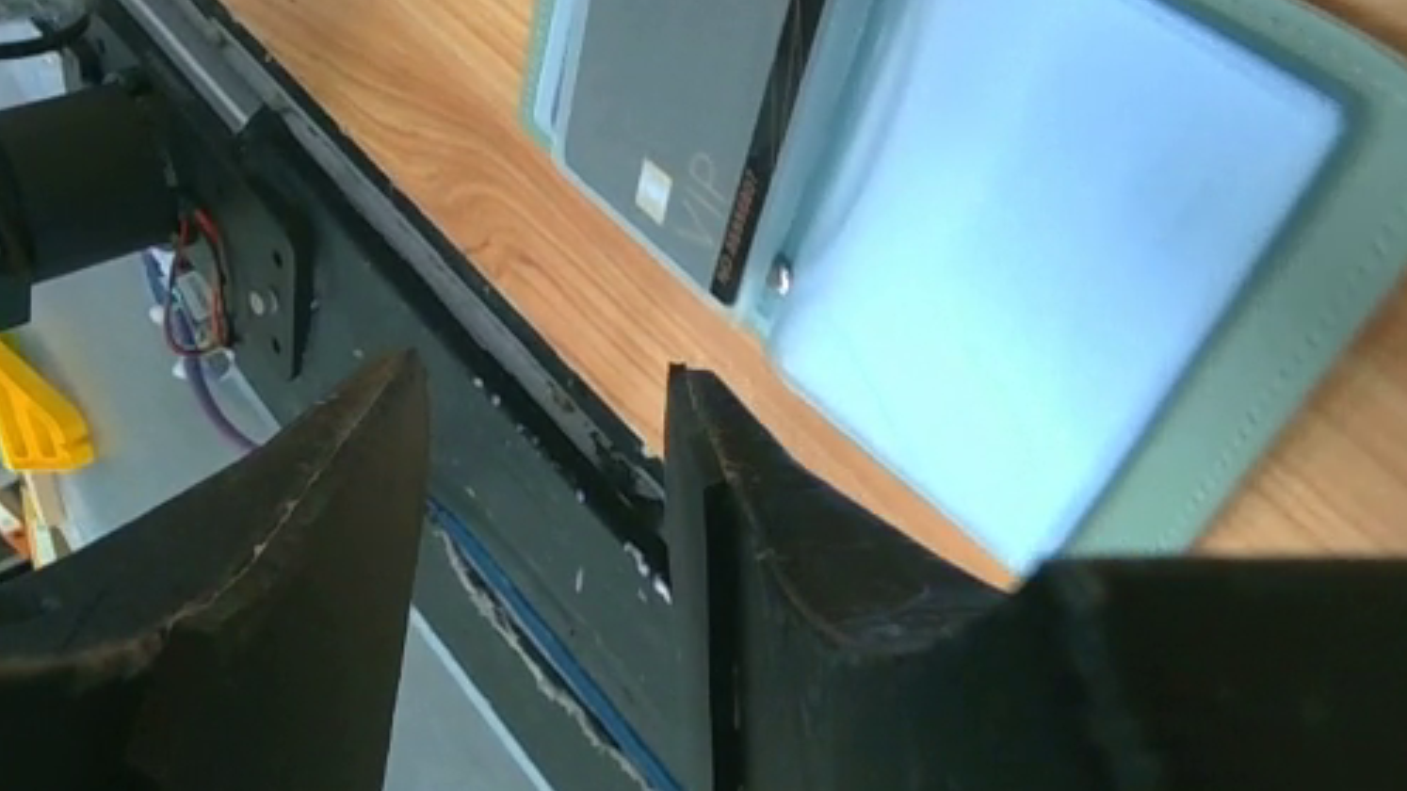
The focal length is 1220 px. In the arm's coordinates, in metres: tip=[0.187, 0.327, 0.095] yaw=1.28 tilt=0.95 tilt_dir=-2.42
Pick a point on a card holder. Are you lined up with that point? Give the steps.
Card holder: pixel (1055, 185)
Where the gripper would land if it went straight down: (908, 221)
Error right in the image ≈ 0.023 m
Error up in the image ≈ 0.012 m
Image right, in the arm's axes = (cos(yaw), sin(yaw)) = (cos(1.28), sin(1.28)) = (0.287, 0.958)
Image up, in the arm's axes = (-sin(yaw), cos(yaw)) = (-0.958, 0.287)
Move = error right * image right + error up * image up = 0.023 * (0.287, 0.958) + 0.012 * (-0.958, 0.287) = (-0.005, 0.025) m
New position = tip + move = (0.187, 0.327) + (-0.005, 0.025) = (0.182, 0.352) m
Length of the move = sqrt((-0.005)^2 + 0.025^2) = 0.025 m
Lined up (within 0.02 m)? 0.025 >= 0.02, so no
